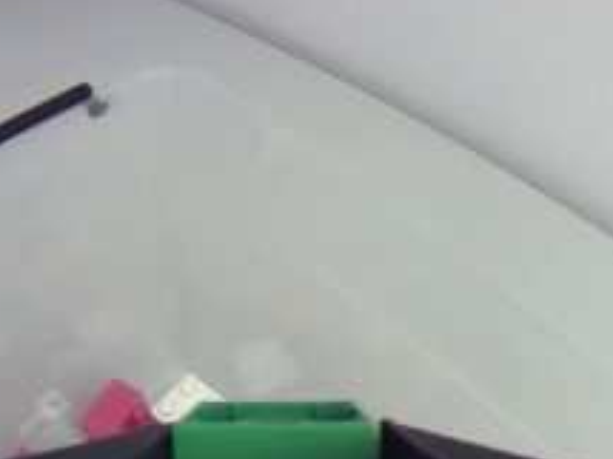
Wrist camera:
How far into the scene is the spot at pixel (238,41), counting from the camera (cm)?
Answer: Approx. 63.0 cm
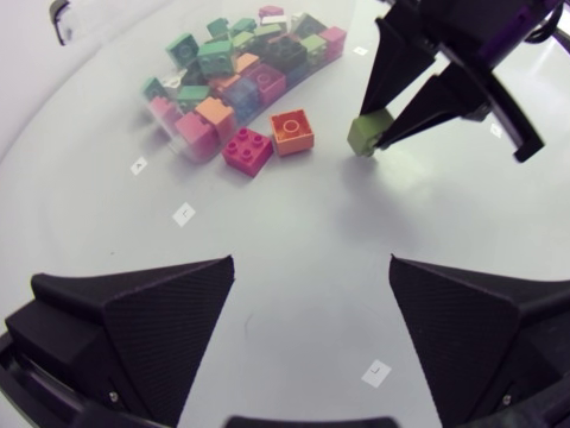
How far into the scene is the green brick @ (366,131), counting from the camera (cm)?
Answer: Approx. 18.2 cm
